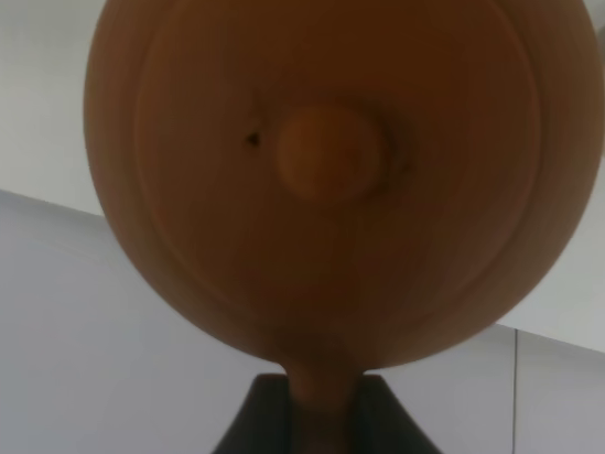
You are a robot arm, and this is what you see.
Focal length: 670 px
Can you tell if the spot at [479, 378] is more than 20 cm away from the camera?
Yes.

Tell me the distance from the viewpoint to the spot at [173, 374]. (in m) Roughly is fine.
About 0.38 m from the camera.

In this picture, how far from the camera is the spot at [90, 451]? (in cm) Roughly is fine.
37 cm, roughly.

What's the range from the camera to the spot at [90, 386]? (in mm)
Maybe 376 mm.

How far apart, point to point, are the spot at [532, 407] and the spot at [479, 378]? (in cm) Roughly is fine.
The distance is about 3 cm.

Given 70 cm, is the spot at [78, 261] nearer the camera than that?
Yes.

